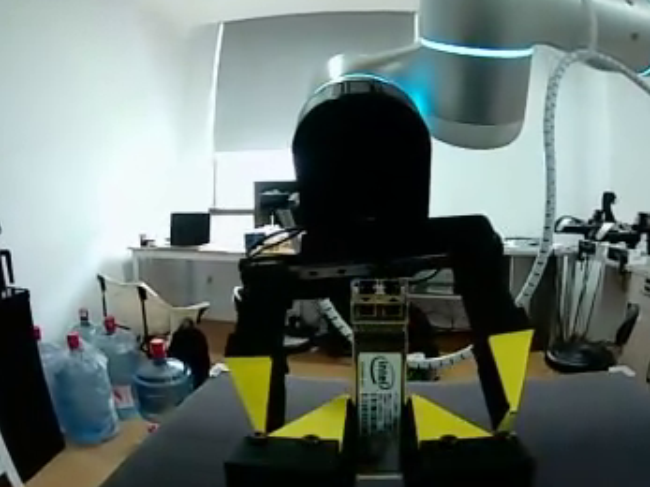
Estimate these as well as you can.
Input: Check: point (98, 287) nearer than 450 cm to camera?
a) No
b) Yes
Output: b
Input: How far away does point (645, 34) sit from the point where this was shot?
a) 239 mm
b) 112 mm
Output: a
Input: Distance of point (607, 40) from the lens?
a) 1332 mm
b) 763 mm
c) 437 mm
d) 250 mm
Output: d
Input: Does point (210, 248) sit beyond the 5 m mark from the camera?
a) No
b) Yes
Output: a
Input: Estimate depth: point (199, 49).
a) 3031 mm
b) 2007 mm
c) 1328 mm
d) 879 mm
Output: a
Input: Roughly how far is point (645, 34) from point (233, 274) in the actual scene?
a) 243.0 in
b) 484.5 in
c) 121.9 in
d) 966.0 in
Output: c
